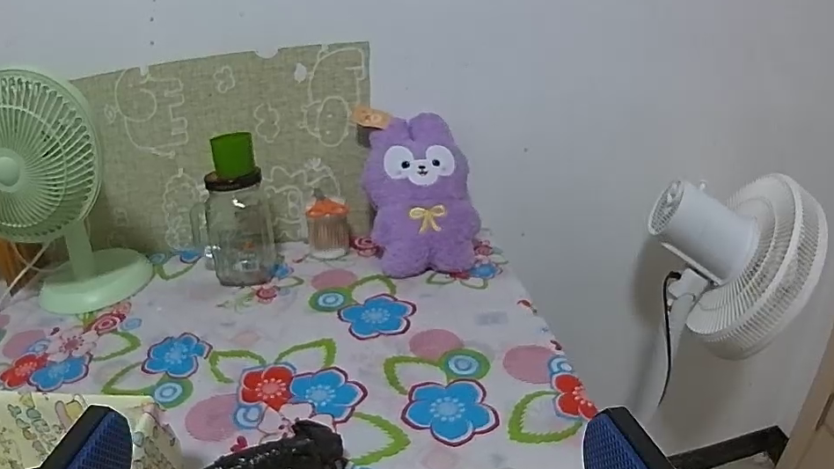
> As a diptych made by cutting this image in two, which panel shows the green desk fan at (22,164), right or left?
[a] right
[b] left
[b]
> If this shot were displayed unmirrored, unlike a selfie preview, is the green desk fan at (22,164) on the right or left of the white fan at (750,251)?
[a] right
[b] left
[b]
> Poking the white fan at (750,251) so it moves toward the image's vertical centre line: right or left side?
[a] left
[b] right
[b]
